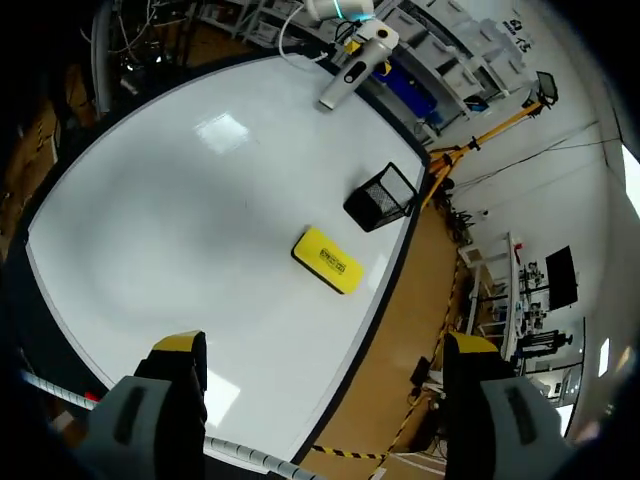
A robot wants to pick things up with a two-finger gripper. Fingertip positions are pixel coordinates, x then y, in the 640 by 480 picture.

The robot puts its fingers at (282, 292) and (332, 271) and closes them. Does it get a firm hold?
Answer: No

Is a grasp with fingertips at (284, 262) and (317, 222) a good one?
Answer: No

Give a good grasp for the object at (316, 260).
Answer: [[311, 286], [340, 245]]

